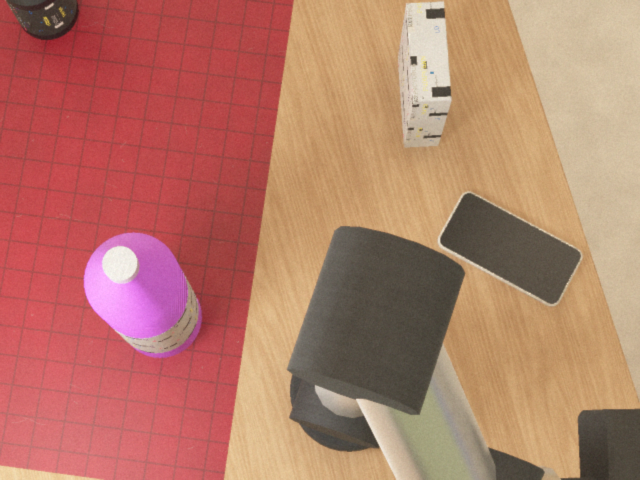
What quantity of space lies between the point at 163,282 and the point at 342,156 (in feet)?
1.170

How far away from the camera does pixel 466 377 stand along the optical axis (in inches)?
58.71

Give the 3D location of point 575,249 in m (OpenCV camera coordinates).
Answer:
(0.278, 0.010, 1.511)

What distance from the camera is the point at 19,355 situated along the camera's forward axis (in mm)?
1497

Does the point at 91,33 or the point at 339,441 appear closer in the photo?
the point at 339,441

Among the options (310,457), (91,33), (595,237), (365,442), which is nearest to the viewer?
(365,442)

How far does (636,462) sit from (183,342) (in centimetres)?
53.0

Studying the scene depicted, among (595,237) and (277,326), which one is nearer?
(277,326)

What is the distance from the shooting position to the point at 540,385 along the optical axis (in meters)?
1.489

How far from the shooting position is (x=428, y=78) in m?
1.384

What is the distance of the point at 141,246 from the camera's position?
125.2 centimetres

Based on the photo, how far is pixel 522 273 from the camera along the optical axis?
150.6 centimetres

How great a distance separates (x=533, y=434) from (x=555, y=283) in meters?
0.164

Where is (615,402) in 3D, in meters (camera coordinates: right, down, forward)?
(0.316, 0.174, 1.485)

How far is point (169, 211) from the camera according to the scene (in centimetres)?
152.9

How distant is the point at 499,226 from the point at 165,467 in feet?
1.455

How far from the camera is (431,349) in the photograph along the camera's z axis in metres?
0.922

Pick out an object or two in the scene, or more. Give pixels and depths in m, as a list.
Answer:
- box (424,74): 1.385 m
